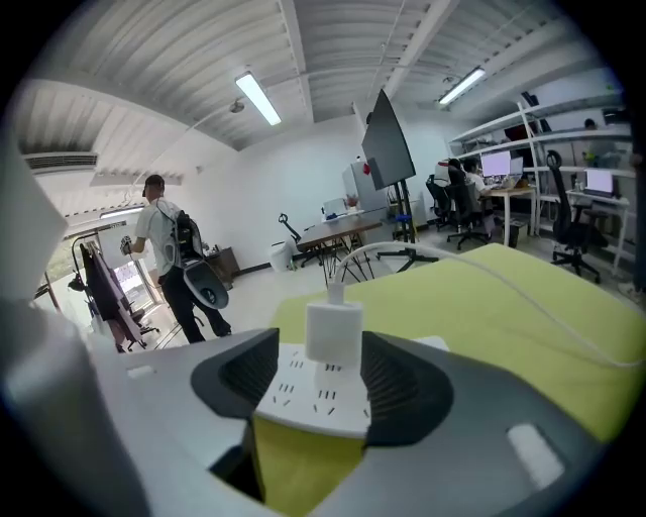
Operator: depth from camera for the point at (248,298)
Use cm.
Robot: 221 centimeters
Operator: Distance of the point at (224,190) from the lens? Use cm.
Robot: 292 centimeters
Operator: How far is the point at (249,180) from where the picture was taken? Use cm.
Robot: 286 centimeters
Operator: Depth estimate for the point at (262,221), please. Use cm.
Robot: 312 centimeters
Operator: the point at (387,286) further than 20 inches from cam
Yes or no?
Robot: no
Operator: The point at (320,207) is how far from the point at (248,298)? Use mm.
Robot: 2146 millimeters
